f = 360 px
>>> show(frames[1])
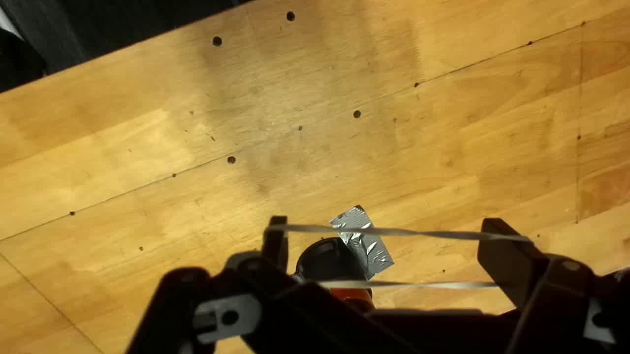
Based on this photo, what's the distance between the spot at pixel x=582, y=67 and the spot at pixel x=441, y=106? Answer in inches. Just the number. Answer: 7.3
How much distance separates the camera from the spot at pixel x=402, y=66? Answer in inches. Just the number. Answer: 16.3
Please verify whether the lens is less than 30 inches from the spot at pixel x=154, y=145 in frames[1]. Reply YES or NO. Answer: YES
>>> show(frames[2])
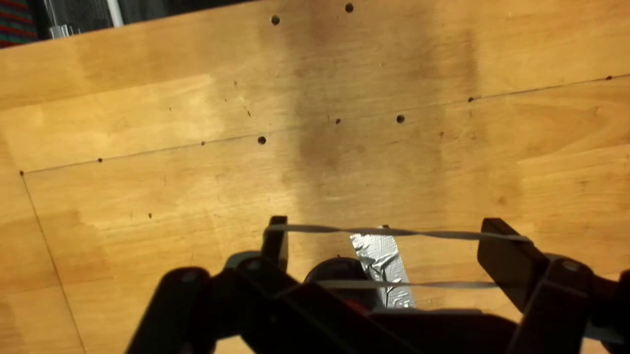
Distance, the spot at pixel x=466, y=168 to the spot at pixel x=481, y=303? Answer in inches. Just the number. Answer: 6.7
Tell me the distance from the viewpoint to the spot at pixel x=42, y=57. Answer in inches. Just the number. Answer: 16.1
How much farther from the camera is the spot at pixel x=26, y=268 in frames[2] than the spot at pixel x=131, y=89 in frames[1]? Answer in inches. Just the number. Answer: 3.3
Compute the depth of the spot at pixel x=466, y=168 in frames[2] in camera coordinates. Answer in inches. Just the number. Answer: 16.2
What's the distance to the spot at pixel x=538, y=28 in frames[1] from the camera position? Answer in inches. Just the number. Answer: 16.6
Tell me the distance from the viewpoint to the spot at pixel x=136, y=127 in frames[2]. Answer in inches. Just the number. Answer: 16.5
